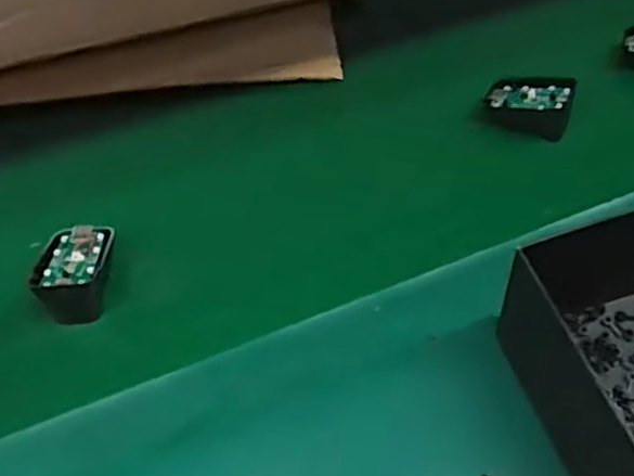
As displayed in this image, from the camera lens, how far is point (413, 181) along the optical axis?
1.895 ft

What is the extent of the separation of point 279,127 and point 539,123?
0.712 feet

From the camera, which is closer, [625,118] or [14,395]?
[14,395]

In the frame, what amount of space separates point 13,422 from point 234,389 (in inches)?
5.19

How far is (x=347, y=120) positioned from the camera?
2.062ft

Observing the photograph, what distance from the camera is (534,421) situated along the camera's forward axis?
0.415 meters

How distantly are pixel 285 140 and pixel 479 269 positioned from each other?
22.5cm

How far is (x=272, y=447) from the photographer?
16.74 inches

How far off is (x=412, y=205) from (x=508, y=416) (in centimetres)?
19.9

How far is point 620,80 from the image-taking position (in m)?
0.646

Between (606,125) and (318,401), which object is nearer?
(318,401)

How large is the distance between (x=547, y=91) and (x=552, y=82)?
0.012 m

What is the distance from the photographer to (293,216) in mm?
589

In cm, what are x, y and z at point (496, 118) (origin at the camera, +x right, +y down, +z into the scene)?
(14.8, -9.8, 59.9)

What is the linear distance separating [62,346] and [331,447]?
0.196 m

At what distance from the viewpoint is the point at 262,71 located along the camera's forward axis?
672 mm

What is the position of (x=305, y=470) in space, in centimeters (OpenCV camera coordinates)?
(-0.7, 13.0, 41.4)

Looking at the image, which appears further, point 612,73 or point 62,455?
point 612,73

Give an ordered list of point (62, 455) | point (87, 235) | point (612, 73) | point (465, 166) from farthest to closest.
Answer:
point (612, 73), point (465, 166), point (87, 235), point (62, 455)

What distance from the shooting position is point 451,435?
1.362 feet

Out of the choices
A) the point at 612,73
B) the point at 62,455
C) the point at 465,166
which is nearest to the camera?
the point at 62,455

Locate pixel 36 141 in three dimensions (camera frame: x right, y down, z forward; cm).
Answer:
(-24.3, -8.4, 65.2)

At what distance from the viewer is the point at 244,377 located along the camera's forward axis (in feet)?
1.489
